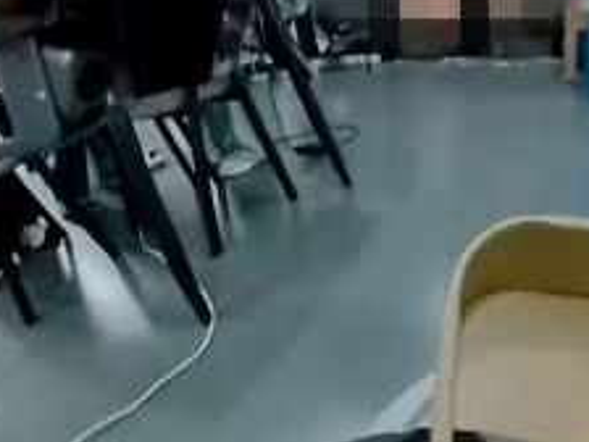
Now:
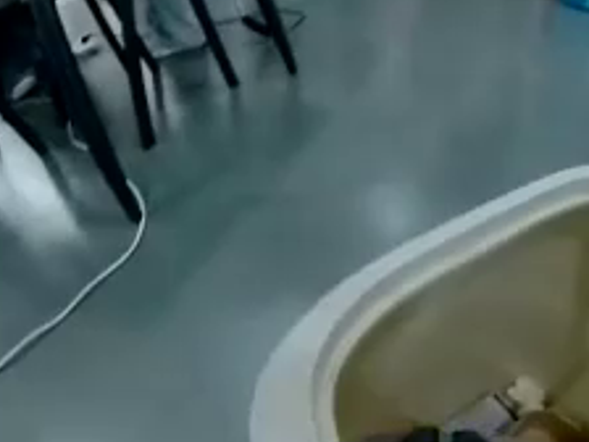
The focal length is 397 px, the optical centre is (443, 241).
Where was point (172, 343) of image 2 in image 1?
[241, 437]
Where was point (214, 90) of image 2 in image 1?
[276, 203]
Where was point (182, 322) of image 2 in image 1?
[251, 418]
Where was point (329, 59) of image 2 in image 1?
[381, 170]
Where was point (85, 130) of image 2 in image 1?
[159, 238]
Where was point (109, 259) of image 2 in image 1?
[181, 356]
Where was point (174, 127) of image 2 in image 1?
[240, 237]
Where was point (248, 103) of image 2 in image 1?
[307, 214]
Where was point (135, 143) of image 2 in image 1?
[204, 251]
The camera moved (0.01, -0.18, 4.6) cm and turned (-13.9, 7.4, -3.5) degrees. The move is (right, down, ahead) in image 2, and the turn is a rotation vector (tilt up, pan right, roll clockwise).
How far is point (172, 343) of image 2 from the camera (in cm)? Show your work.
In image 1: (241, 437)
Lens distortion: too large to triangulate
Depth by eye: about 57.2 cm
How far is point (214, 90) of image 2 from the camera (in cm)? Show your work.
In image 1: (276, 203)
Lens distortion: too large to triangulate
Depth by eye: about 112.7 cm
